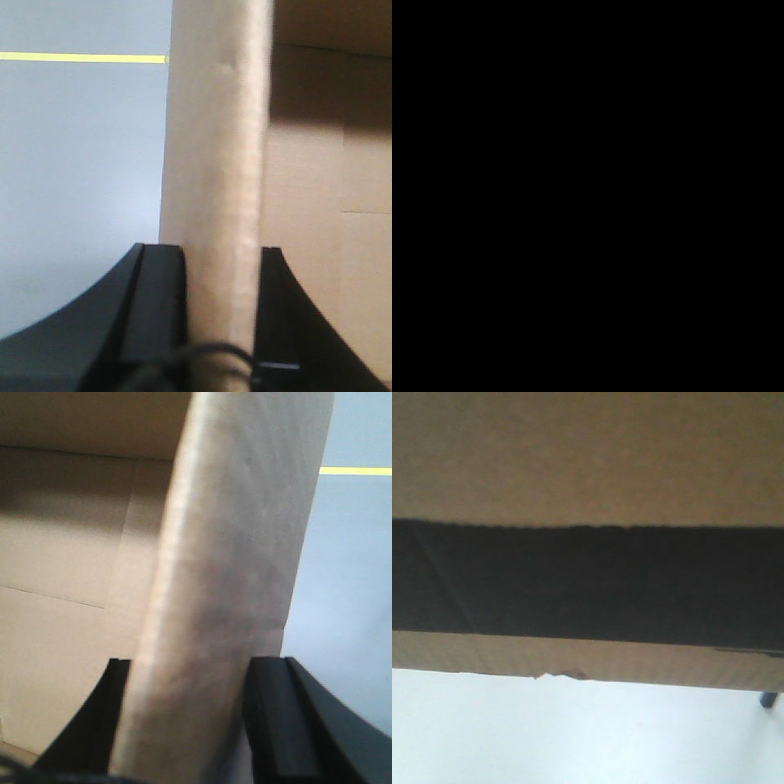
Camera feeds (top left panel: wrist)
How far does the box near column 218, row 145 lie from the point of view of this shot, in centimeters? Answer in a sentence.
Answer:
Along the camera's viewing axis, the box near column 218, row 145 is 9.0 cm out.
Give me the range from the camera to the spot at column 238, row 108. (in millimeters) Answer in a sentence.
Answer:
The distance from the camera to the spot at column 238, row 108 is 83 mm.
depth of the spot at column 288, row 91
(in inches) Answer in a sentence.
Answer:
The spot at column 288, row 91 has a depth from the camera of 13.1 in.
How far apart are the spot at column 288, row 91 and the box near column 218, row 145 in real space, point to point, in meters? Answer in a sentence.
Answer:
A string stretched from the spot at column 288, row 91 to the box near column 218, row 145 would measure 0.262 m.
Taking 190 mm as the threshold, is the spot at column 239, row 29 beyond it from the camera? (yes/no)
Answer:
no
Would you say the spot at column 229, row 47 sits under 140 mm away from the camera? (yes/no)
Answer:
yes
